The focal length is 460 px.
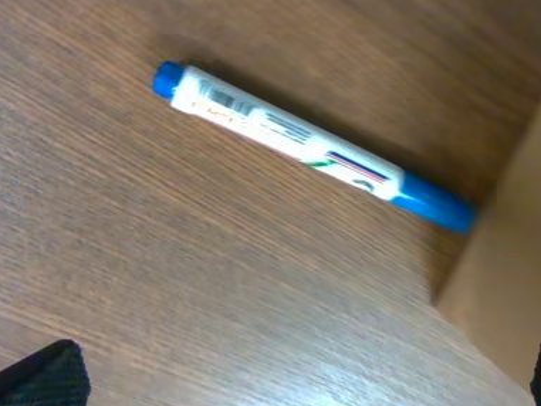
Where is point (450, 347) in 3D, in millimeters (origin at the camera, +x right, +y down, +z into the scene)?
(90, 72, 221)

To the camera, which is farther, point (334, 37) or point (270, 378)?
point (270, 378)

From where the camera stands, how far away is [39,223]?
18.1 centimetres

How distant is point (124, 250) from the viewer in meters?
0.188

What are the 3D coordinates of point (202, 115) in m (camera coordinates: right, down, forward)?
(-0.024, -0.031, 0.167)

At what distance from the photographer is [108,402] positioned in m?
0.202

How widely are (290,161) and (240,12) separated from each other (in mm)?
60

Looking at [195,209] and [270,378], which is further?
[270,378]

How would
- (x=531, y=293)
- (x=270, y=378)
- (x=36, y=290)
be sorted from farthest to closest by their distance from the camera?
(x=270, y=378)
(x=36, y=290)
(x=531, y=293)

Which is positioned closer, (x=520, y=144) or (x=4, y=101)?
(x=4, y=101)

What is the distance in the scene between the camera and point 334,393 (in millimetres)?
217

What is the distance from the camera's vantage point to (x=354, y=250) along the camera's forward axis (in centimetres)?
20.2

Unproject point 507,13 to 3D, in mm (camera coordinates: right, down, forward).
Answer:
(102, -82, 187)

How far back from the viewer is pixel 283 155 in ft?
0.617

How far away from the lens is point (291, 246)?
0.648ft

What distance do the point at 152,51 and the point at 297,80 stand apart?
5.5 cm

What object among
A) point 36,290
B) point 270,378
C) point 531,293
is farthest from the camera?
point 270,378

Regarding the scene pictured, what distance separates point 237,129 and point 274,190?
0.109 feet

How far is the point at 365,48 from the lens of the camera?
0.600ft

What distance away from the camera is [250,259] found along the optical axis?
0.196 m

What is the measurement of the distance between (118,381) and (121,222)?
69 millimetres

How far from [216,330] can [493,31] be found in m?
0.175

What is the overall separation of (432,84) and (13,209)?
17.1cm
